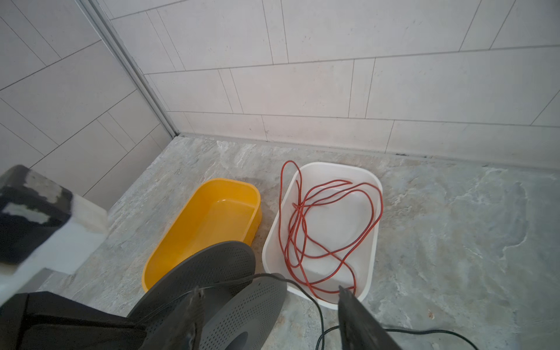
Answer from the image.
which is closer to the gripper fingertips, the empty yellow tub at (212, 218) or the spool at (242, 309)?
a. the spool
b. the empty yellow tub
a.
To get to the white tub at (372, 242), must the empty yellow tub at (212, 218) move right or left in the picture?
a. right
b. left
a.
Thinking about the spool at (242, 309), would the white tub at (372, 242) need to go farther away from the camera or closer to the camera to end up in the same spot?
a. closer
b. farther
a.
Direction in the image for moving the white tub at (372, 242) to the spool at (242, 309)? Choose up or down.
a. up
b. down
b.
